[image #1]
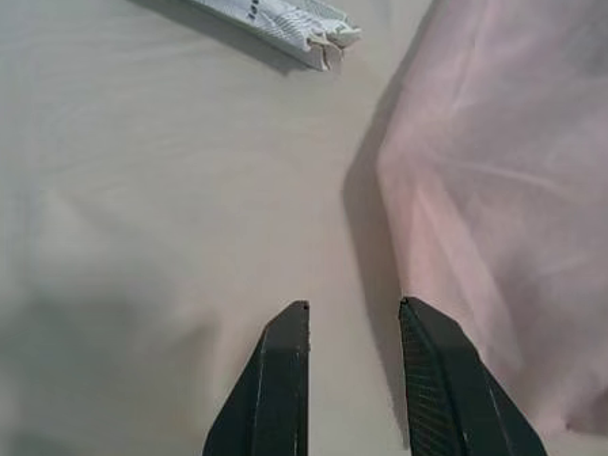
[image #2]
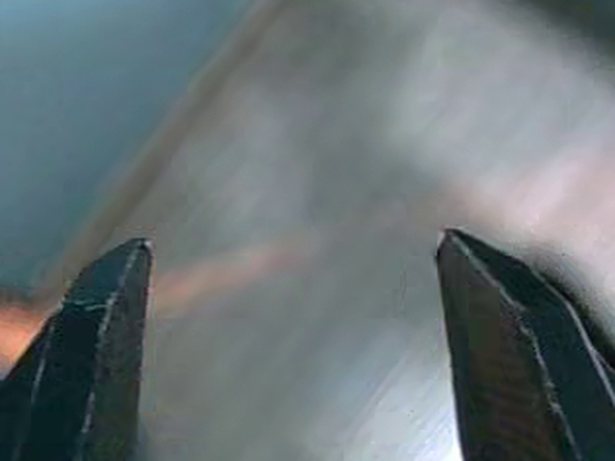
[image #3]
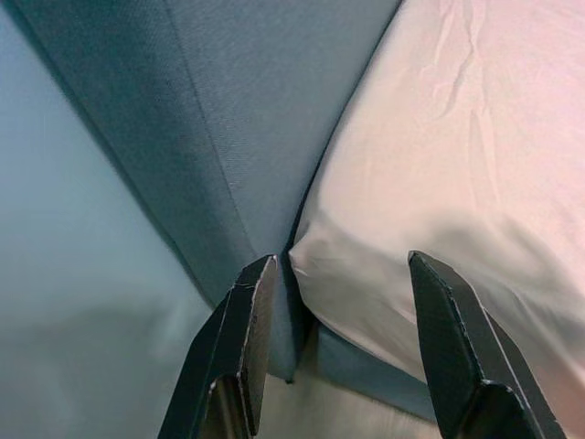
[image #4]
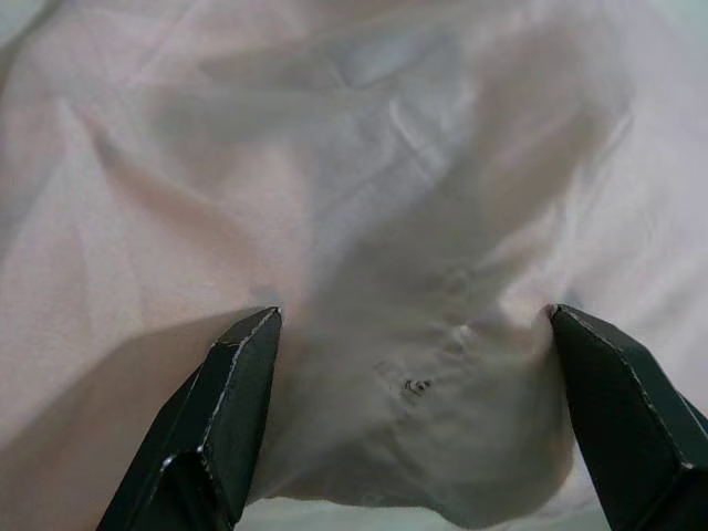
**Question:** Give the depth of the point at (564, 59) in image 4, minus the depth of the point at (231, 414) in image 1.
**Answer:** 2.4 inches.

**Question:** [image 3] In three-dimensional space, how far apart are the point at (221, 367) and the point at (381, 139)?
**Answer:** 14.0 inches.

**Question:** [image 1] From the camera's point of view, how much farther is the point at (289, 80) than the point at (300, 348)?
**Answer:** 6.3 inches.

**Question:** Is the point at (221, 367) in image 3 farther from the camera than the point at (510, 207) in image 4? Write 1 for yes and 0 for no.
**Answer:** 0

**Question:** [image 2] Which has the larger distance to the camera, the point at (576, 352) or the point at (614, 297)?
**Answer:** The point at (614, 297).

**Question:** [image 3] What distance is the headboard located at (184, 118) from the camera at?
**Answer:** 8.0 inches.

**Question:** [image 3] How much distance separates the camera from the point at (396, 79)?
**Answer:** 18.3 inches.

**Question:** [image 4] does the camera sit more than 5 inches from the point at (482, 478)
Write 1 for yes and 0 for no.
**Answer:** 0

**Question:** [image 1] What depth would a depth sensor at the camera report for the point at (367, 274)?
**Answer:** 8.1 inches.

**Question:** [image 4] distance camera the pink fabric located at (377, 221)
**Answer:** 4.8 inches.

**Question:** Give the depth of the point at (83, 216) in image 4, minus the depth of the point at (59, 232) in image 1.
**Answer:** -4.3 inches.

